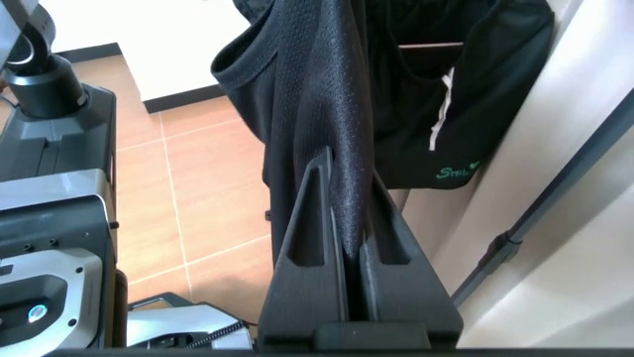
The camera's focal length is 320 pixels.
I want to know how far point (104,193) is from the camera. Give it in millimetres.

428 mm

Range to point (198,89) in millimetres?

1938 mm

Which has the lower depth value, point (395,174) or point (215,214)?

point (395,174)

Where along the depth axis is point (581,49), counting from the camera in millimetres?

443 mm

Depth reading at point (557,50) in millimetres?

471 mm

Please estimate how far point (395,174) lies from point (198,89). Give it in millimetres.

1619 mm

Guess how far point (386,118) is from the lens. Give it in millimetres.

574 mm

